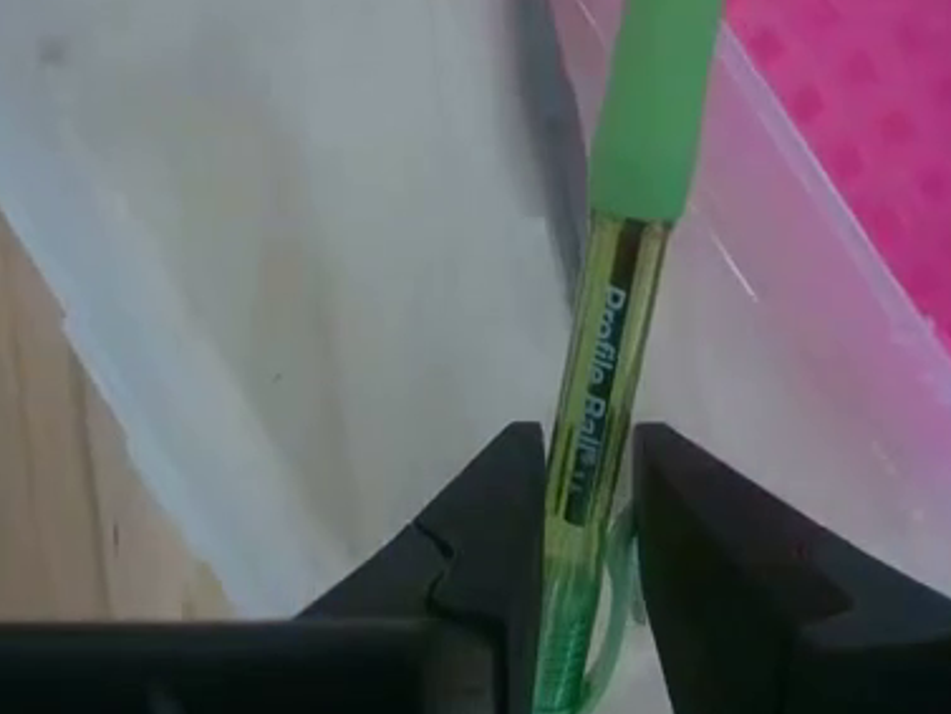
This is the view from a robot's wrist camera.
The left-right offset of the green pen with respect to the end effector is 0.4 cm right.
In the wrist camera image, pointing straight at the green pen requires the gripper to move up.
